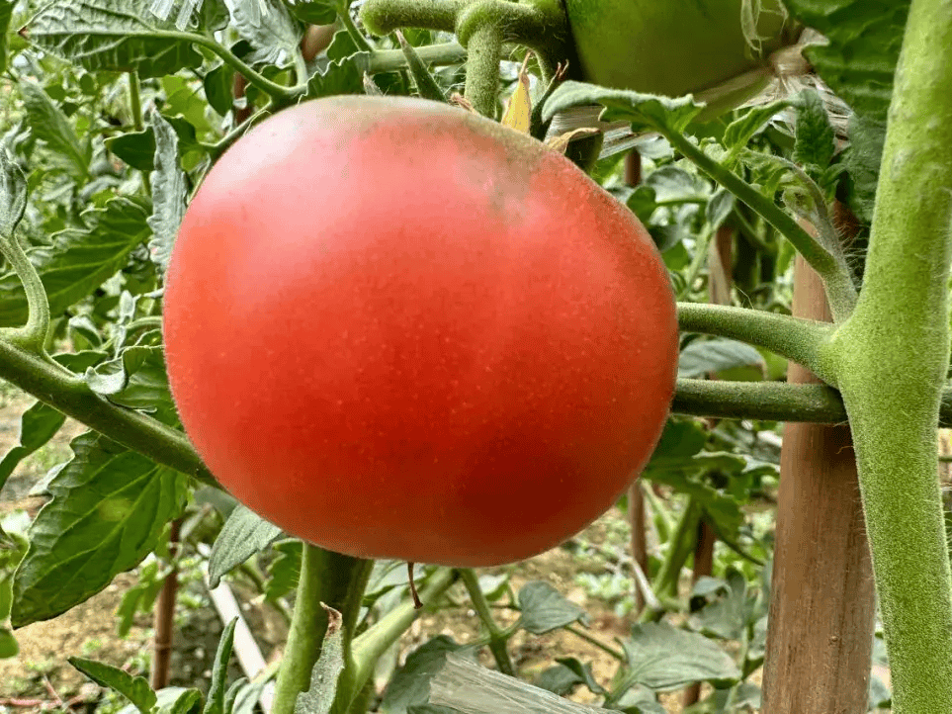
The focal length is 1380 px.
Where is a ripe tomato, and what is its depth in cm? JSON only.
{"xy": [415, 331], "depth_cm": 20.5}
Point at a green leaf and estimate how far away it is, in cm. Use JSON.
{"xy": [93, 527], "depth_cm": 31.0}
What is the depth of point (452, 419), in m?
0.21
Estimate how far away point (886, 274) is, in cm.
20.6
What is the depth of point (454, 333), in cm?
20.6
